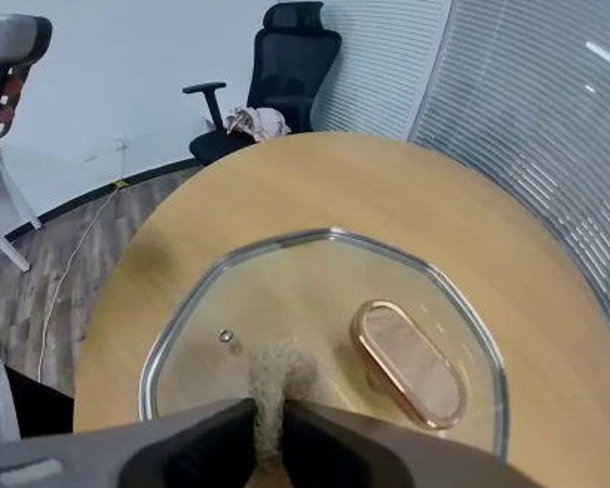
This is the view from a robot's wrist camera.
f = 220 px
- the surface at <91, 232> distance from lens: 1.130 m
- depth to the surface at <117, 132>: 1.265 m
- distance from the oval copper-coloured handle @ <405, 362> to the surface at <373, 343>: 0.019 m
- farther item, the surface at <373, 343> vs the surface at <294, 111>: The surface at <294, 111>
- Euclidean the surface at <125, 350>–the surface at <117, 132>: 1.887 m
- depth excess of the surface at <226, 260> over the surface at <125, 350>: 0.074 m
